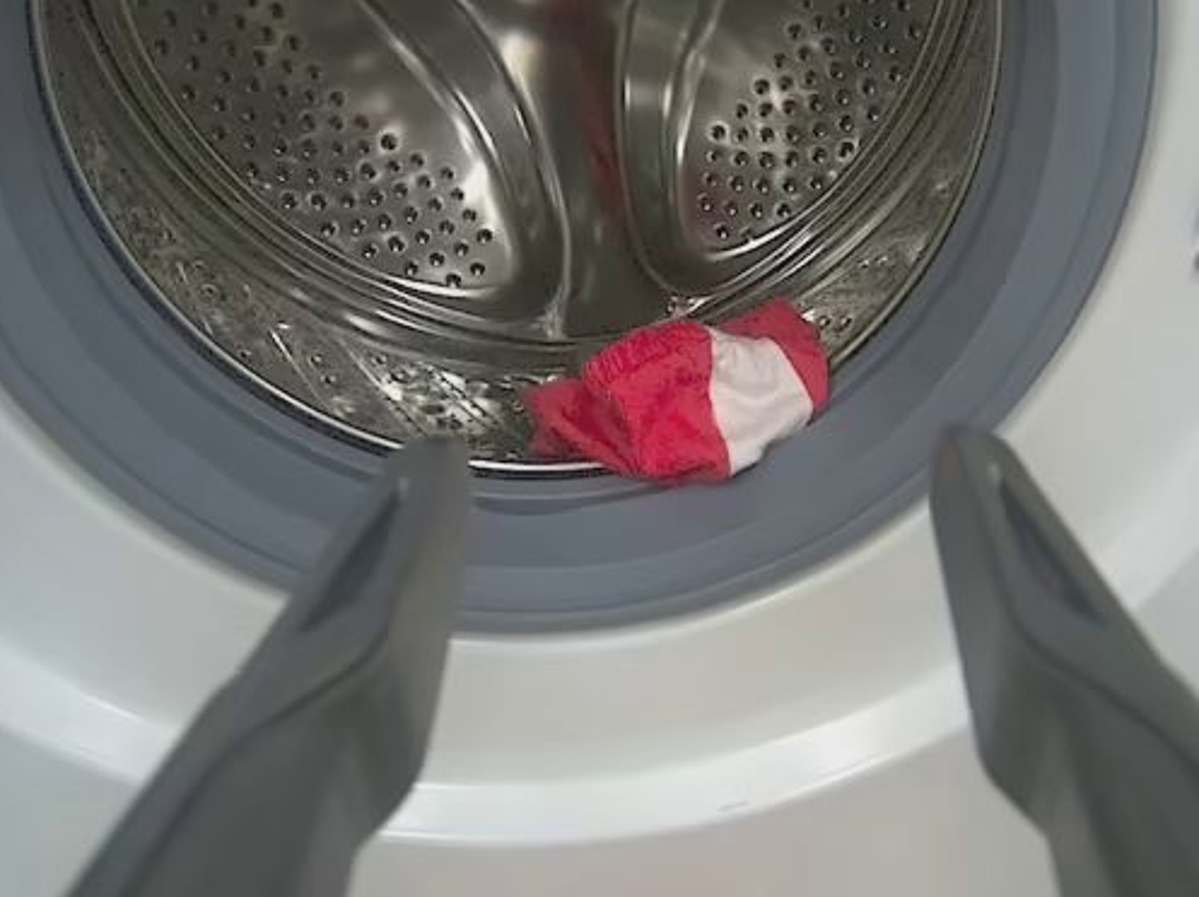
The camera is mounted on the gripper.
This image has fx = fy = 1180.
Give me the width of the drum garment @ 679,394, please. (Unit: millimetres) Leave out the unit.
58
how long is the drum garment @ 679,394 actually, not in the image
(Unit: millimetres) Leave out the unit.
116
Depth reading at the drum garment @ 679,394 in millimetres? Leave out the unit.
431
